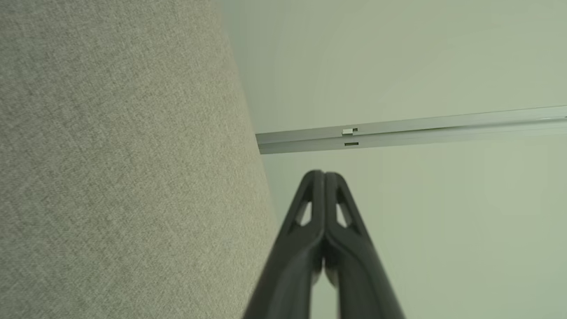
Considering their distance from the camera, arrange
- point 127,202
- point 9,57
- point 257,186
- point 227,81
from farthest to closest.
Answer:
point 257,186, point 227,81, point 127,202, point 9,57

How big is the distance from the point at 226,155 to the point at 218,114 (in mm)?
39

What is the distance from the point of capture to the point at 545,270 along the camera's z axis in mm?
856

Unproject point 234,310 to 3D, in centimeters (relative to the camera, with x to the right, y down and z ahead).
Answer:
(-4.6, 14.5, 33.2)

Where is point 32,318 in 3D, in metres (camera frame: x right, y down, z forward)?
(-0.109, 0.069, 0.153)

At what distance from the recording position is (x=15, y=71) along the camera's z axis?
151mm

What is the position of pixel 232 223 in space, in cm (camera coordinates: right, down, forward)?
(-4.9, 6.2, 33.8)

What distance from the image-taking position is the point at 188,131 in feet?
0.90

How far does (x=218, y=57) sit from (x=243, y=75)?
0.42 meters

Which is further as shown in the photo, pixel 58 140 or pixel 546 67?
pixel 546 67

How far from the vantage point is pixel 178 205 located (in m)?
0.26

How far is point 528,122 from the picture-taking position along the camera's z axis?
682 millimetres

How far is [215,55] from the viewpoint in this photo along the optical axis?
328 millimetres

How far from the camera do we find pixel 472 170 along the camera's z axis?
0.76m

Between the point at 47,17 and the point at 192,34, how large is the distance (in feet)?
0.44

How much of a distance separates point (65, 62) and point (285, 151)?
2.197ft

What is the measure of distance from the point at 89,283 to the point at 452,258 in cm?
91.6

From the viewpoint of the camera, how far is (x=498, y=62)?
63.9 centimetres

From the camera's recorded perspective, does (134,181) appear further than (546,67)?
No

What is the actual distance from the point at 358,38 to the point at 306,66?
11.7 centimetres

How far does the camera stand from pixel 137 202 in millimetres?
217

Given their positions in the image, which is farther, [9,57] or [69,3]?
[69,3]

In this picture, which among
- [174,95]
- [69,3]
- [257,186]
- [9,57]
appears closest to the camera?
[9,57]
